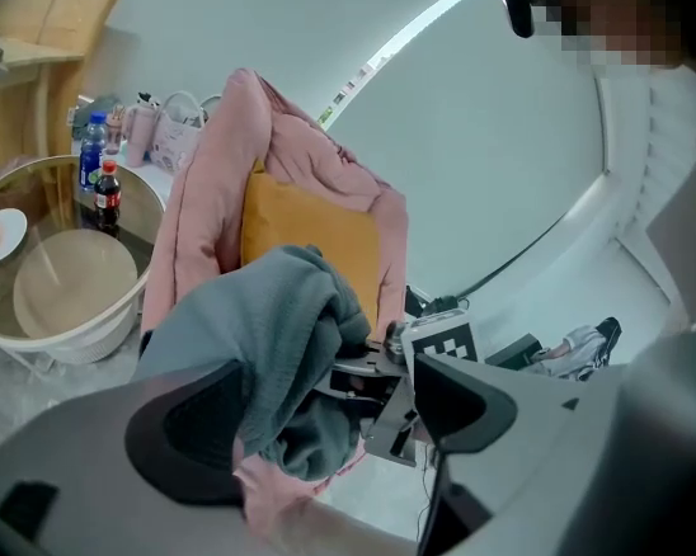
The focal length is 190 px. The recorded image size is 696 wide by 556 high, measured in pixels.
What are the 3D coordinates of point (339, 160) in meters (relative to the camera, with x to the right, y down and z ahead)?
(-0.016, -0.296, 0.435)

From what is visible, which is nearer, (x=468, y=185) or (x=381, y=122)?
(x=381, y=122)

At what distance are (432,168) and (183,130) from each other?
1.002 meters

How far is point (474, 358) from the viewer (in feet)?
0.467

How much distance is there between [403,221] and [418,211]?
39.9 centimetres

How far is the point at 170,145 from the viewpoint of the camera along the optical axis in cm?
41.0

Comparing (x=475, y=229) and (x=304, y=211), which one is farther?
(x=475, y=229)

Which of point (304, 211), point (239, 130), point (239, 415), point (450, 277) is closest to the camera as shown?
point (239, 415)

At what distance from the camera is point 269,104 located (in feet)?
0.875

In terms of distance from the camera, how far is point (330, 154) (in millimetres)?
406

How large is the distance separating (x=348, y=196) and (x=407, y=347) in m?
0.453

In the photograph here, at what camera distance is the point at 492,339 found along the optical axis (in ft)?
6.368

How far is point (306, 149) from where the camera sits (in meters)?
0.357

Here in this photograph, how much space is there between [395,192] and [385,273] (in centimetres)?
29.0

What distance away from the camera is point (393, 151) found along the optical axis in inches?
27.64

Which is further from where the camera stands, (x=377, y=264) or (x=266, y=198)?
(x=377, y=264)

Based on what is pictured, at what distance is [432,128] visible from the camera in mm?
648

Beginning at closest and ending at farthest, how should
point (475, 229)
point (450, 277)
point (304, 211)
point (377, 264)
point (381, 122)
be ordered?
point (304, 211) < point (377, 264) < point (381, 122) < point (475, 229) < point (450, 277)

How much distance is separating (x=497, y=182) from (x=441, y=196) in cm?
38.1

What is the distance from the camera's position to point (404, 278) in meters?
0.640

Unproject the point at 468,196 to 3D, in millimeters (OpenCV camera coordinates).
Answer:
(664, -437, 924)

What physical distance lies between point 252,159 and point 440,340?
0.355m

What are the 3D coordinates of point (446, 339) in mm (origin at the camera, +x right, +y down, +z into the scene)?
(80, 50, 146)
